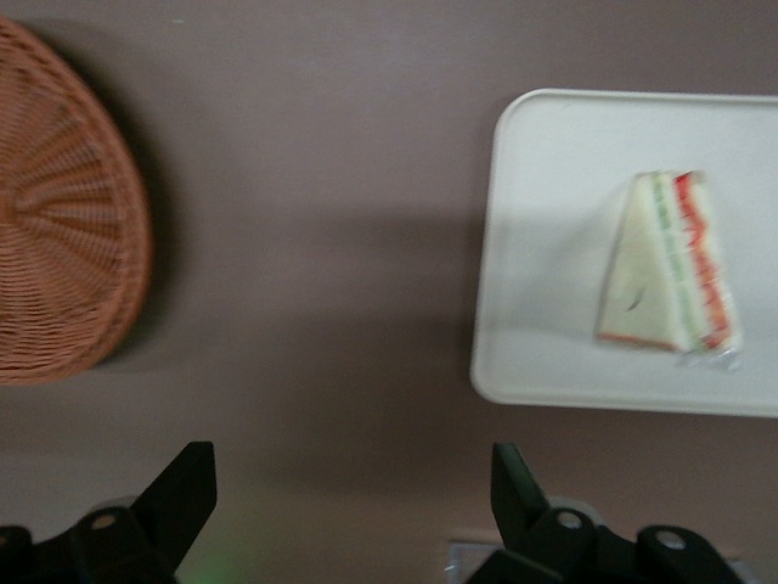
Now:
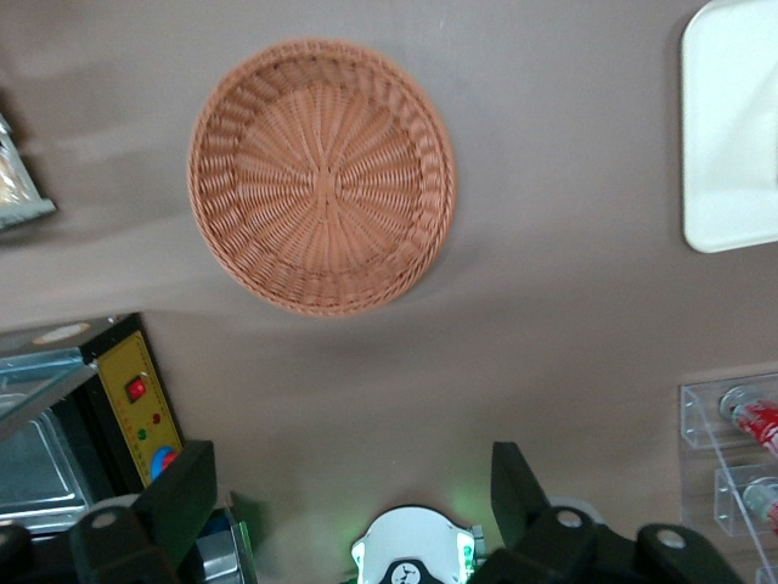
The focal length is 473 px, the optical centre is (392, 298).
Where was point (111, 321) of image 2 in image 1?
out of view
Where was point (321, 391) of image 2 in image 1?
[5, 453]
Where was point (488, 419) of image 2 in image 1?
[216, 527]
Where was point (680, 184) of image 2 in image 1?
[476, 309]
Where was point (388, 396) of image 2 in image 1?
[93, 476]
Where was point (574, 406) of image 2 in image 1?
[321, 536]
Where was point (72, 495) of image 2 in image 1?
out of view
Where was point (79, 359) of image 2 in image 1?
out of view
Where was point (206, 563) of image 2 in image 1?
out of view
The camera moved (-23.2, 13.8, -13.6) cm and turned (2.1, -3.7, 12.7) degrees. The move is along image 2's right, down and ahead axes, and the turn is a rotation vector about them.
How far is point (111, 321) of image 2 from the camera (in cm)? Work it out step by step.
In image 1: out of view, so can't triangulate
Depth ≈ 59.2 cm
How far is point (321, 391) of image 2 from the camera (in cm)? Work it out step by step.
In image 1: (5, 453)
Lens distortion: small
Corrected for the turn = (5, 453) rotated by (-2.1, 3.7, -12.7) degrees = (91, 541)
Shift in x = 91 - 321 = -230 px
Pixels from centre = 91 - 392 = -301 px
Depth = (focal length * move right - pixels from centre * move ahead) / shift = (473 * (-23.2) - (-301) * (-13.6)) / (-230) = (-10973.6 - 4093.6) / (-230) = -15067.2 / (-230) = 65.5 cm
